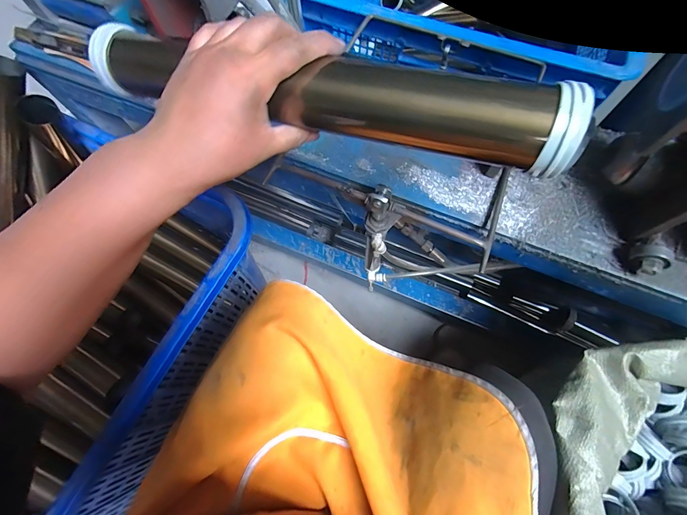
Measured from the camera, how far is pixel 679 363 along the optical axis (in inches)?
15.95

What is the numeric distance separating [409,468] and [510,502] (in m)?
0.098

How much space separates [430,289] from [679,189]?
0.503 m

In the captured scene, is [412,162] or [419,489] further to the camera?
[412,162]

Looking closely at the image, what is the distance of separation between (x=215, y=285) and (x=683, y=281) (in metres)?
0.586

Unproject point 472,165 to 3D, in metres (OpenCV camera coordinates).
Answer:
(0.164, -0.117, 0.423)

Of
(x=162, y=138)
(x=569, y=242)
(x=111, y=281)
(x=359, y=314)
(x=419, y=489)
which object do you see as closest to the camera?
(x=162, y=138)

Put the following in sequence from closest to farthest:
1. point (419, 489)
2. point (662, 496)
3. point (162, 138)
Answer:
point (162, 138) → point (419, 489) → point (662, 496)

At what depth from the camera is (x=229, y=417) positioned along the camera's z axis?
1.153ft

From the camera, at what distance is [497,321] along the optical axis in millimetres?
761

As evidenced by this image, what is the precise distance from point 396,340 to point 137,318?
0.593m

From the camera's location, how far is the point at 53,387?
1.744ft

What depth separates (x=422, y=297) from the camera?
2.578ft

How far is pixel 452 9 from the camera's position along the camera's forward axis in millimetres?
827

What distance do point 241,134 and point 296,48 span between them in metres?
0.068

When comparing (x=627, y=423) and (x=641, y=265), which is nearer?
(x=641, y=265)

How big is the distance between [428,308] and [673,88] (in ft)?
1.940

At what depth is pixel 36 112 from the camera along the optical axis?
544 millimetres

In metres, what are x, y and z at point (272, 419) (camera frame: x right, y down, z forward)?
(-0.076, 0.174, 0.357)

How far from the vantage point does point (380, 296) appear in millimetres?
895

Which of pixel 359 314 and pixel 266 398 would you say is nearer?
pixel 266 398

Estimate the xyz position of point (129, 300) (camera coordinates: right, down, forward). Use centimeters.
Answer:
(-40.3, 8.0, 62.3)

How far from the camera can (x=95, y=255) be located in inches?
8.73
